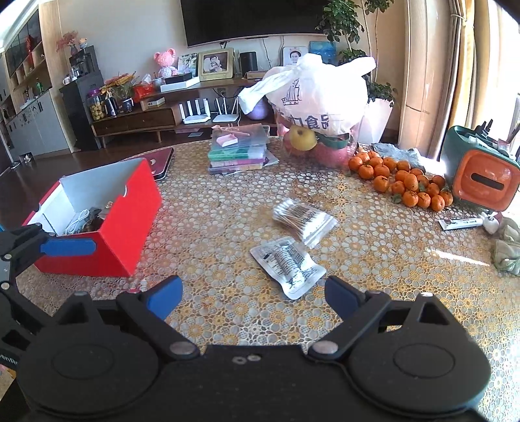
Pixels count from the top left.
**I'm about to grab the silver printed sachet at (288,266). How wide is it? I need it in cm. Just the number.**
6.5

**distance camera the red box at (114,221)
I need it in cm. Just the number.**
32.3

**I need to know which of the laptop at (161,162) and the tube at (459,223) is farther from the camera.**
laptop

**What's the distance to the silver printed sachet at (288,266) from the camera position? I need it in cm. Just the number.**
32.8

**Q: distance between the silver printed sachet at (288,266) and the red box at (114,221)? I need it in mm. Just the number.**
266

